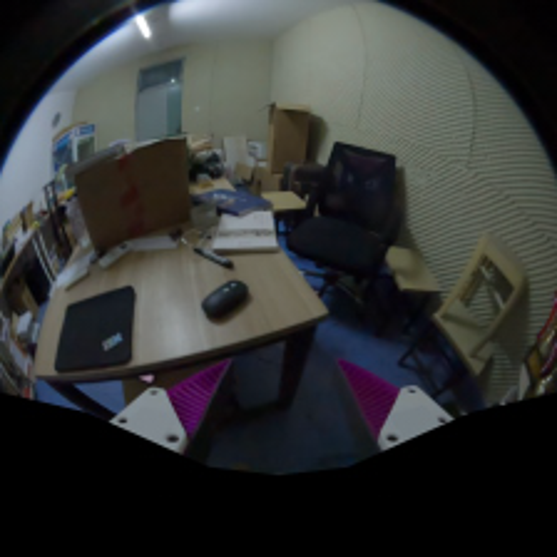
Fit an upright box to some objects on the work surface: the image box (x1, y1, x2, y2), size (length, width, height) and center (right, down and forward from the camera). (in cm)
- black computer mouse: [201, 281, 249, 318], [9.5, 4.3, 3.2], [-10.2, 4.2, 41.6] cm

